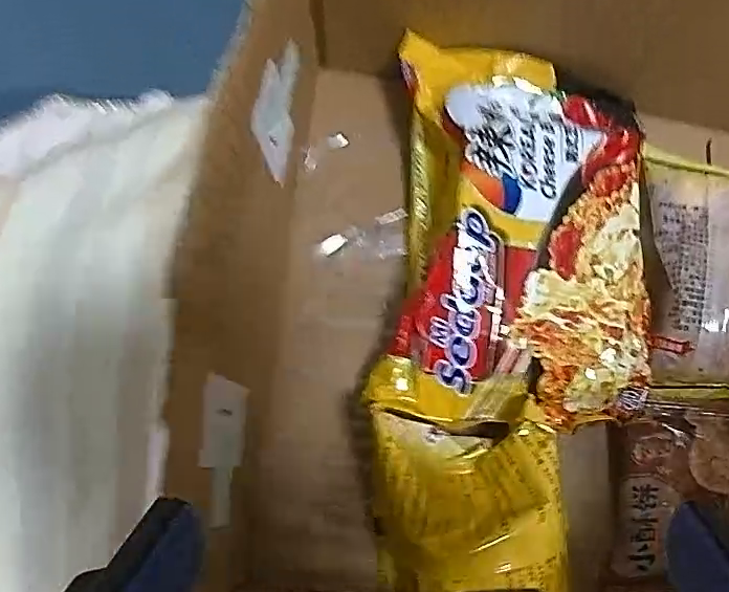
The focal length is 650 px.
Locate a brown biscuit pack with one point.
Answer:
(668, 503)

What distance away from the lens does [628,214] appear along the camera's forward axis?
24.2 cm

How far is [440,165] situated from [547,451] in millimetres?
119

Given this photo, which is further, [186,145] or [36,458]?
[186,145]

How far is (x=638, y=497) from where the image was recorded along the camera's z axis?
0.764 ft

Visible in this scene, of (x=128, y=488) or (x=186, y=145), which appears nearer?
(x=128, y=488)

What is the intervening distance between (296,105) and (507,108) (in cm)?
8.6

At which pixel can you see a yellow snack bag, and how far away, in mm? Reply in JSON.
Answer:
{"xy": [470, 510], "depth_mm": 204}

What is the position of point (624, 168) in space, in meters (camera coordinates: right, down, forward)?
(0.107, -0.054, 0.247)

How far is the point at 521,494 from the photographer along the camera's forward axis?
0.677 feet

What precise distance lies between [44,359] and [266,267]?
4.02 inches

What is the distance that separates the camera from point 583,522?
0.788 feet

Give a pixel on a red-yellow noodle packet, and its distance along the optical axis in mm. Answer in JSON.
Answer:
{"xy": [523, 241], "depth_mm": 231}

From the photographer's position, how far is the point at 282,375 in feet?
0.844

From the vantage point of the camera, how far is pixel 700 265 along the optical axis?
0.782ft

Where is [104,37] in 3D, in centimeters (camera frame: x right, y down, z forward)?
(-33.9, -33.0, 73.0)

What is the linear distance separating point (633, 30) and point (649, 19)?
1.1 centimetres

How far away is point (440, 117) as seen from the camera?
0.249 m

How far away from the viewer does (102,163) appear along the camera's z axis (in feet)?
0.975
